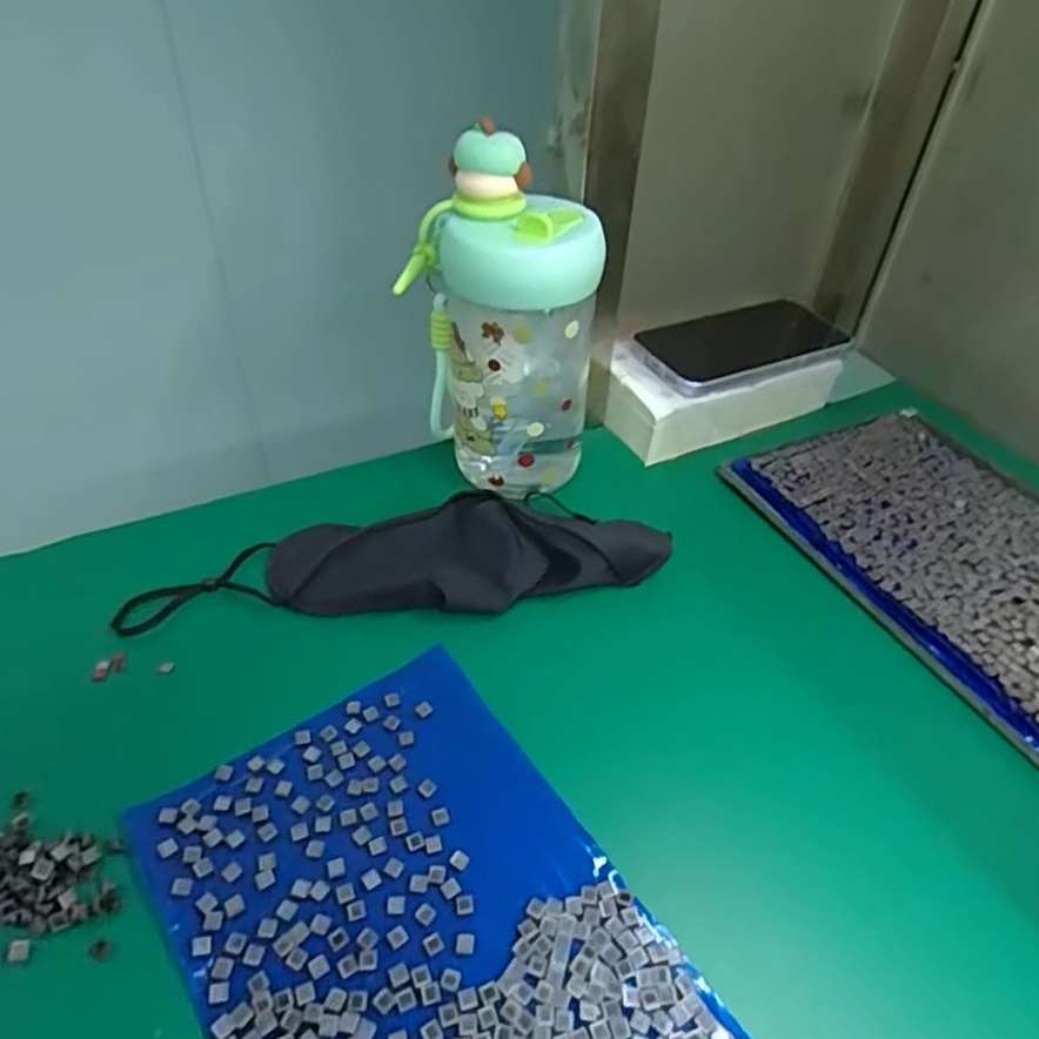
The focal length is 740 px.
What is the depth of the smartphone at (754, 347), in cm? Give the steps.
Edges: (651, 367), (832, 324)
Actual span parallel to the image plane ~ 13.3 cm
Span in the image = sqrt((832 - 651)**2 + (367 - 324)**2) = 186 px
Depth = focal length * actual span / span in the image = 740 * 13.3 / 186 = 52.9 cm
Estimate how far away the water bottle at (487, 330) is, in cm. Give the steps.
Edges: (516, 136), (472, 485)
Actual span parallel to the image plane ~ 20.2 cm
Span in the image = sqrt((516 - 472)**2 + (485 - 136)**2) = 352 px
Depth = focal length * actual span / span in the image = 740 * 20.2 / 352 = 42.5 cm
